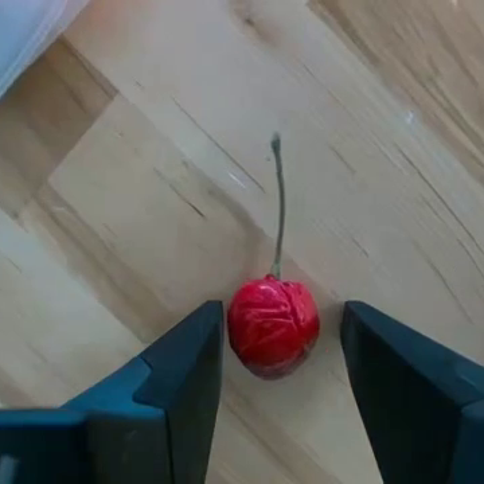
### Which direction and how far sideways to align the fingertips with the cherry located at 272,324?
Left: 0.4 centimeters

